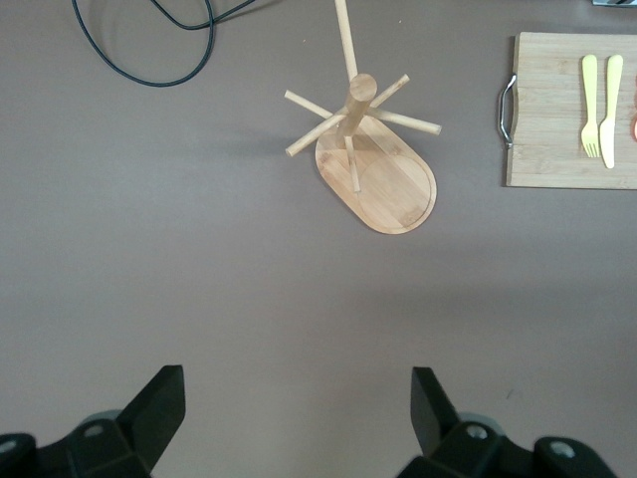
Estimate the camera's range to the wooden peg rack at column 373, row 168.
about 62.0 cm
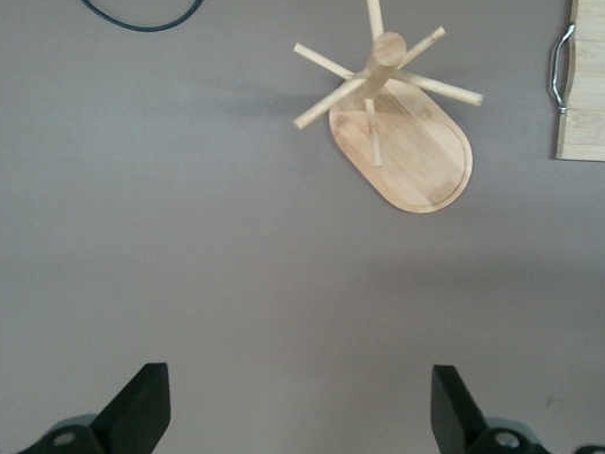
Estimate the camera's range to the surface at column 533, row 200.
about 60.4 cm
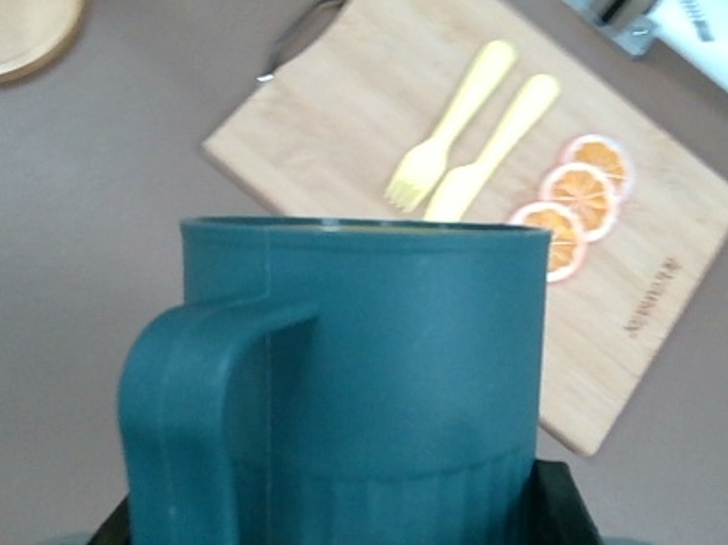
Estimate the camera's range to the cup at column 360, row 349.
about 11.2 cm
